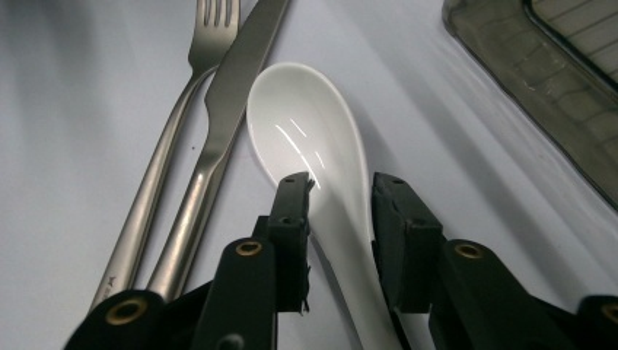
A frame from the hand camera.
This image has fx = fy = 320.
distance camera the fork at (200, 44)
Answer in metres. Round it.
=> 0.16 metres
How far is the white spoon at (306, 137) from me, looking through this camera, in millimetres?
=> 103 millimetres
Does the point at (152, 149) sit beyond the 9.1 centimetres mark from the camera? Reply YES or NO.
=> YES
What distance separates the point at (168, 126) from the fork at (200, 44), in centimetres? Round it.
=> 5 centimetres
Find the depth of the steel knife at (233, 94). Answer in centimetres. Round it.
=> 14 centimetres
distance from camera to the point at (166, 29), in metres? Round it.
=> 0.17 metres
